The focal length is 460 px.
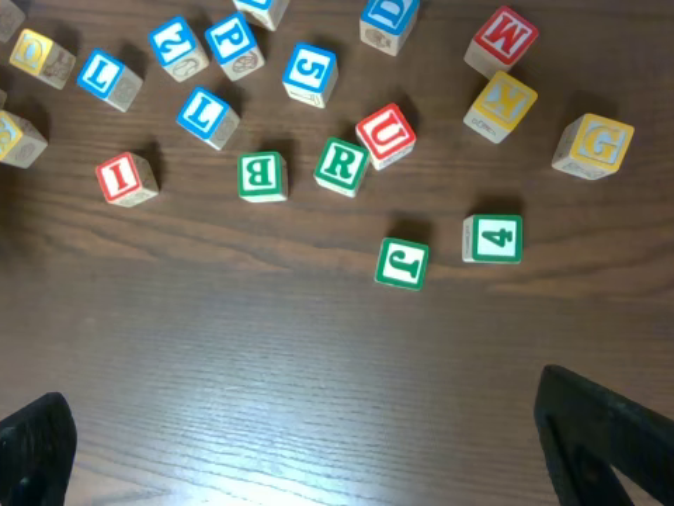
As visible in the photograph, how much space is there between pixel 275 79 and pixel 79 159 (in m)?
0.17

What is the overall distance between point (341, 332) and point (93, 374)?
0.668ft

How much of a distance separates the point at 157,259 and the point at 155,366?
0.08 metres

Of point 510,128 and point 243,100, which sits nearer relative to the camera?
point 510,128

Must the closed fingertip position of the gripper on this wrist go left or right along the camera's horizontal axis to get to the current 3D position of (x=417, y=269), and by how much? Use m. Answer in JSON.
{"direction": "right", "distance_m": 0.062}

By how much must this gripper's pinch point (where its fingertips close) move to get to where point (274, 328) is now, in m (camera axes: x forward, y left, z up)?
(0.245, 0.037, -0.022)

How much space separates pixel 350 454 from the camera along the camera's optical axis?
1.093 ft

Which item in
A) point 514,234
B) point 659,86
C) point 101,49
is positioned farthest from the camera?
point 101,49

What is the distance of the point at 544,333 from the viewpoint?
0.33 m

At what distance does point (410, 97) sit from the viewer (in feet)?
1.11

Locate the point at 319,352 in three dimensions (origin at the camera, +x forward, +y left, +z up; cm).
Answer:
(33.7, 1.4, -7.3)

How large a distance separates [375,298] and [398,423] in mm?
90

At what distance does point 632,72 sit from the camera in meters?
0.33

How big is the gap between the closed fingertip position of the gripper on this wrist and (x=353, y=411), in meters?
0.25

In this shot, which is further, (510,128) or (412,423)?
(412,423)

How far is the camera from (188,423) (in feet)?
1.12

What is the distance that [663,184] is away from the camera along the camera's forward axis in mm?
326

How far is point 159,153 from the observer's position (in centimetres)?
34.9

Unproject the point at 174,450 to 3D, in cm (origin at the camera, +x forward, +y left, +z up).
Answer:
(34.2, 12.6, -15.4)

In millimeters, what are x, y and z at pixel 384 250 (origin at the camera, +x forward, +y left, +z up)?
(306, -30, 1)

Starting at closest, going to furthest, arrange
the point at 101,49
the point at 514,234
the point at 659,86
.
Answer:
the point at 514,234
the point at 659,86
the point at 101,49

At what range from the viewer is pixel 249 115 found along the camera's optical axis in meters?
0.34

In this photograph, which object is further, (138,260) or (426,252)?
(138,260)

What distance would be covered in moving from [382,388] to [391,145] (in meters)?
0.17

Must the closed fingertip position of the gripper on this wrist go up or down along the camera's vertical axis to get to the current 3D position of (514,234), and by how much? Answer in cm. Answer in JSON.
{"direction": "up", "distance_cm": 4.6}

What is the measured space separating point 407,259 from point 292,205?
0.314ft

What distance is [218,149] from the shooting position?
0.35m
